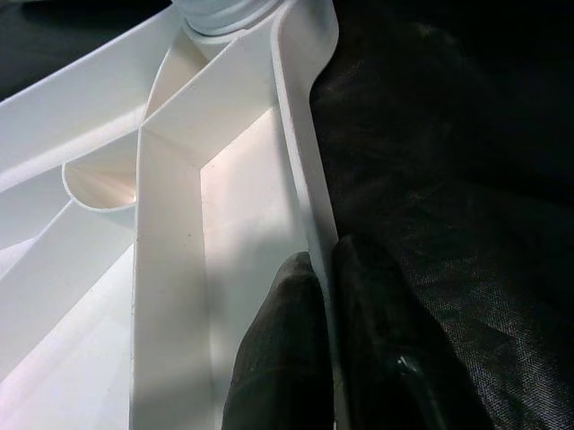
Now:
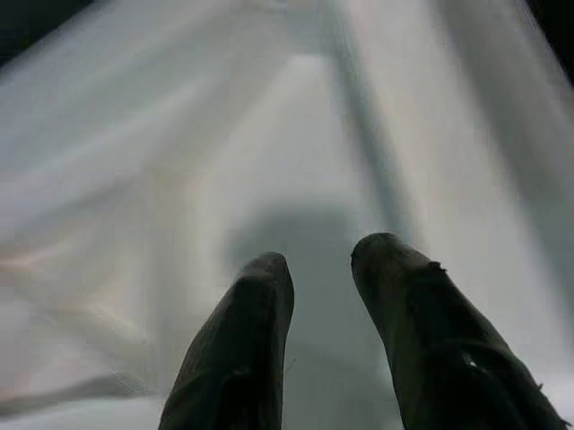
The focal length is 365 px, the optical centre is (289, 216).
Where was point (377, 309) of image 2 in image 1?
on the gripper
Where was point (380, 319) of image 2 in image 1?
on the gripper
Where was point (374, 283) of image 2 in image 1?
on the gripper
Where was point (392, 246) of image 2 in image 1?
on the gripper
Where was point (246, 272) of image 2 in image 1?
on the gripper
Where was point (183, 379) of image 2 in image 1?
on the gripper
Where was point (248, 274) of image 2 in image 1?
on the gripper
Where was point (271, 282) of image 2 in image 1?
on the gripper
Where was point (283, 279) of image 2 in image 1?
on the gripper
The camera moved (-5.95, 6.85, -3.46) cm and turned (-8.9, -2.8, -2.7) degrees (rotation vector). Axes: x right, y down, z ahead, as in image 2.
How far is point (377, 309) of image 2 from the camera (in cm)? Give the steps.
Match in image 1: it moves with the camera, so can't triangulate
Depth ≈ 8.4 cm
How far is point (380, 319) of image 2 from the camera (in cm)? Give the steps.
Match in image 1: it moves with the camera, so can't triangulate
Depth ≈ 8.2 cm
